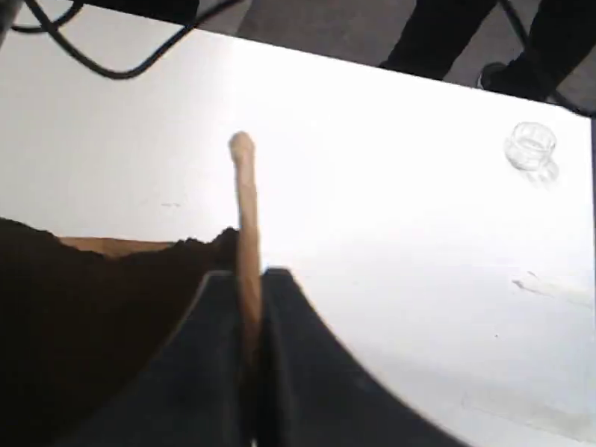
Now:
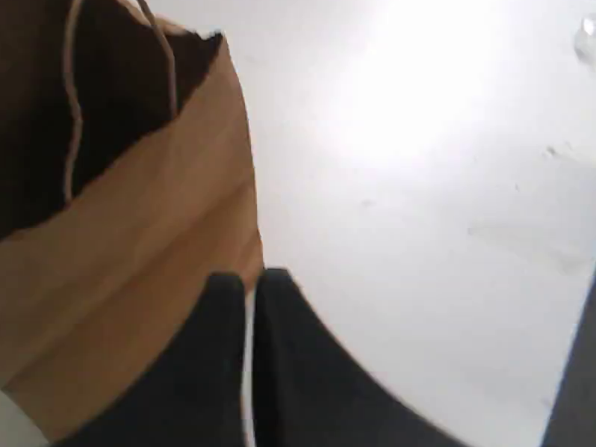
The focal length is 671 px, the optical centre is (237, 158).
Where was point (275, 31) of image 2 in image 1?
[185, 158]
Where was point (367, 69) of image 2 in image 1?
[299, 198]
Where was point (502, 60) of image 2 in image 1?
[439, 175]
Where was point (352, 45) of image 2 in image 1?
[276, 170]
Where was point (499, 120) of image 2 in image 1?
[455, 250]
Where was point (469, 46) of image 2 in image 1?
[401, 161]
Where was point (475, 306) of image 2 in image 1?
out of view
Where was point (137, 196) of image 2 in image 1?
out of view
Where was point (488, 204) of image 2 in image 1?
[473, 361]
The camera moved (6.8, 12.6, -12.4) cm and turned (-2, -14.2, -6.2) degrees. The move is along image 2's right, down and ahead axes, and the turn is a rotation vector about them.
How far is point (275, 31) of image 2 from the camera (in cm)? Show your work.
In image 1: (185, 158)
Lens distortion: small
With the camera's turn undone = (185, 158) rotated by (2, 14.2, 6.2) degrees = (354, 138)
Disparity in y = 138 - 31 = 107 px
Pixels from centre = 138 - 158 = -20 px
Depth = (focal length * move down - pixels from centre * move ahead) / disparity = (671 * 12.6 - (-20) * (-12.4)) / 107 = (8454.6 - 248) / 107 = 8206.6 / 107 = 76.7 cm
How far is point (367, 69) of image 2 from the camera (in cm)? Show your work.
In image 1: (299, 198)
Lens distortion: small
With the camera's turn undone = (299, 198) rotated by (2, 14.2, 6.2) degrees = (470, 192)
Disparity in y = 192 - 69 = 123 px
Pixels from centre = 192 - 158 = 34 px
Depth = (focal length * move down - pixels from centre * move ahead) / disparity = (671 * 12.6 - 34 * (-12.4)) / 123 = (8454.6 - (-421.6)) / 123 = 8876.2 / 123 = 72.2 cm
